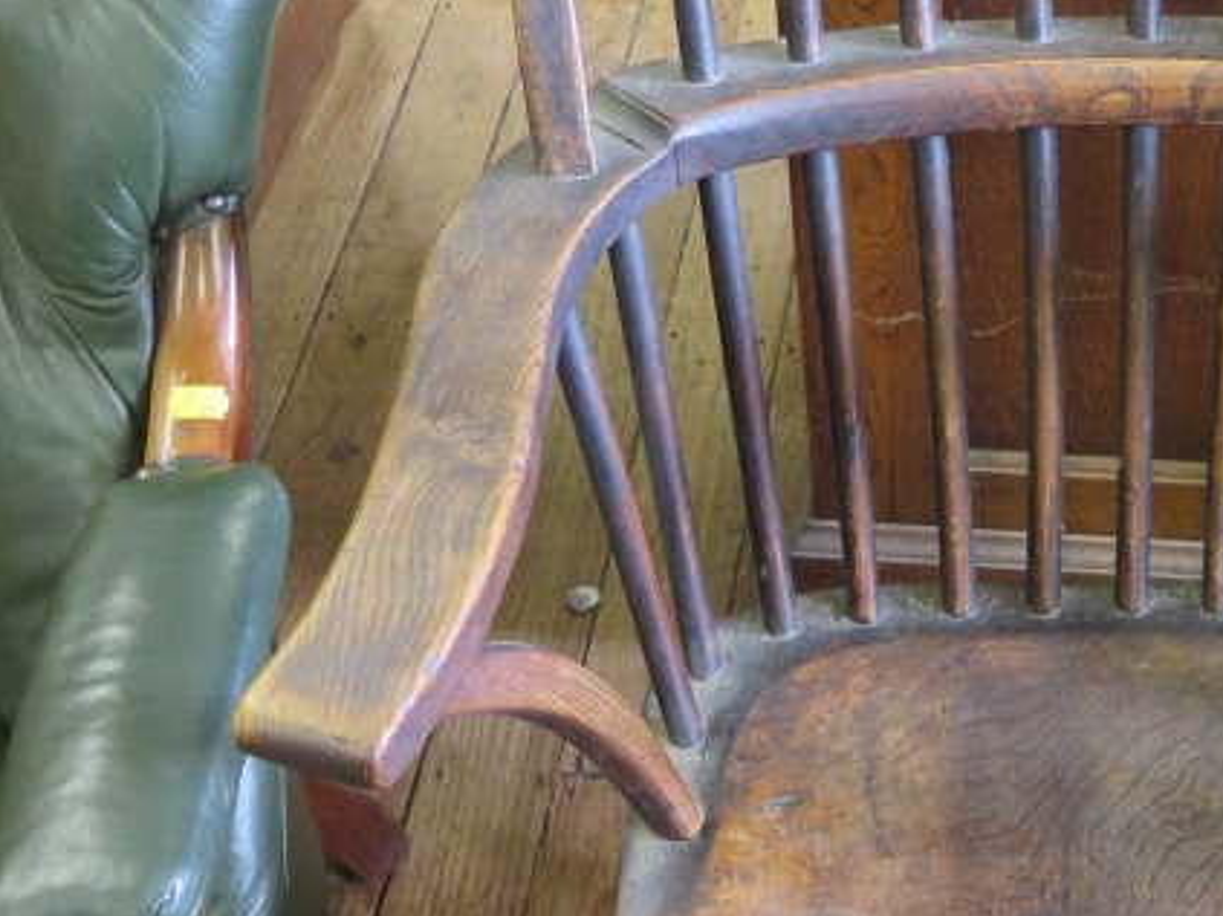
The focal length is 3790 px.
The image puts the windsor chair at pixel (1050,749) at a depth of 5.7 ft.
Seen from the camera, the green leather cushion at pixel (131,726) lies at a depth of 4.9 ft.
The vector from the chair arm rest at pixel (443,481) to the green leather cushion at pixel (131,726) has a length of 0.6 ft.
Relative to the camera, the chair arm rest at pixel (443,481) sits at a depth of 4.8 ft.
